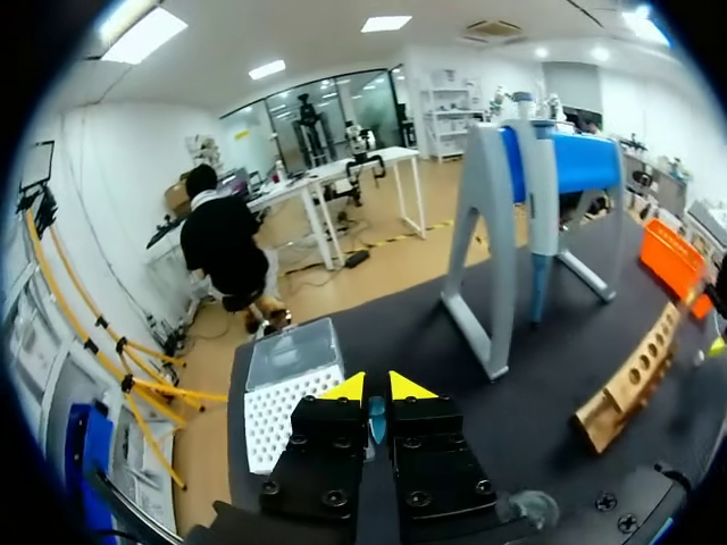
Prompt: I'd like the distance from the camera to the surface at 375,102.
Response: 435 cm

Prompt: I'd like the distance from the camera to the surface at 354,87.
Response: 403 cm

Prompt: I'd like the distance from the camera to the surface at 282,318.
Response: 155 cm

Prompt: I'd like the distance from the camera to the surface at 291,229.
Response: 280 cm

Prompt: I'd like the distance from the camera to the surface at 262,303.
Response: 144 cm

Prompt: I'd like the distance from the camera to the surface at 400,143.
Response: 505 cm

